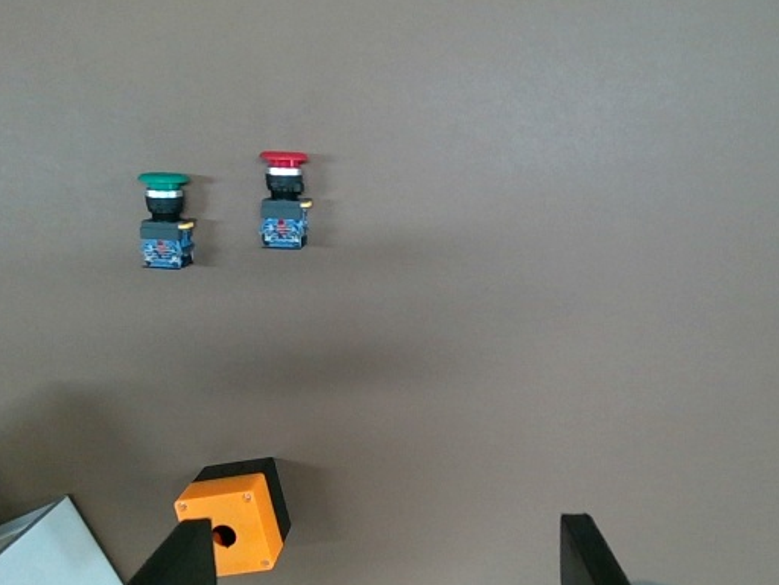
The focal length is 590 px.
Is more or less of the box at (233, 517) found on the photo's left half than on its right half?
More.

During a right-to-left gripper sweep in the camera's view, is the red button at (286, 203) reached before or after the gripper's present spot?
After.

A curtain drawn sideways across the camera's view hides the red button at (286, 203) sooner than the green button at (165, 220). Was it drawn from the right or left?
Right.

